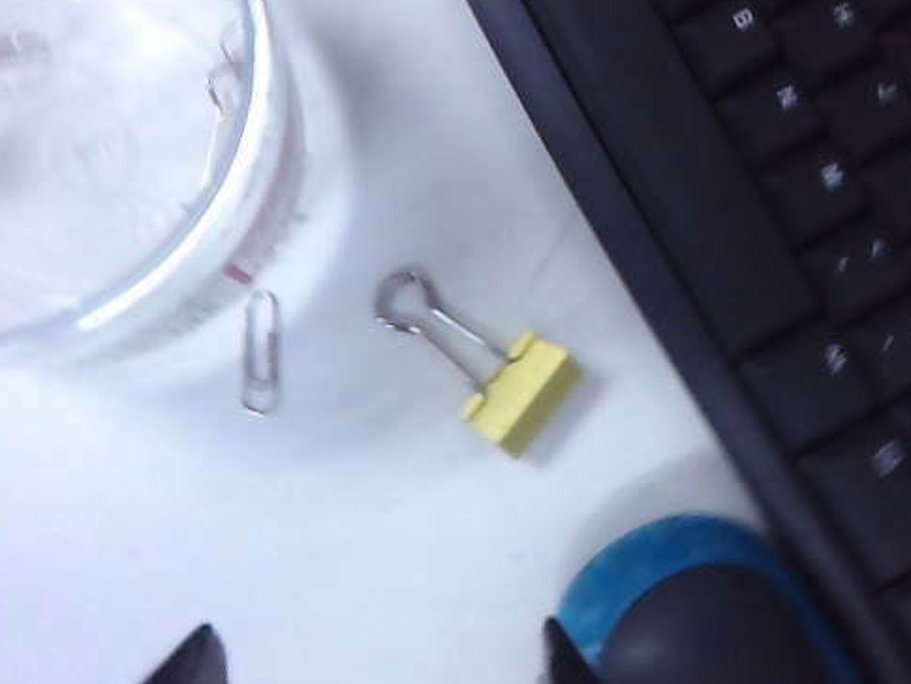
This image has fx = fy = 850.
(1) Which way should the end effector shift to line up with the paper clip at pixel <509, 404>, left or right?
A) left
B) right
Solution: B
(2) Describe the move, relative to the hand, that would put the fingertips at the black keyboard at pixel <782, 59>.
A) left: 3 inches, up: 1 inch, forward: 5 inches
B) right: 3 inches, up: 1 inch, forward: 5 inches
C) left: 3 inches, down: 1 inch, forward: 5 inches
D) right: 3 inches, down: 1 inch, forward: 5 inches
Solution: B
(3) In 3D, how far are the fingertips from the paperclip at pixel <260, 354>?
A) 8 inches
B) 15 inches
C) 27 inches
D) 4 inches
Solution: D
(4) How far away from the fingertips is the mouse?
A) 16 inches
B) 4 inches
C) 8 inches
Solution: B
(5) What's the camera's distance to the paper clip at pixel <509, 404>?
A) 7 inches
B) 13 inches
Solution: A
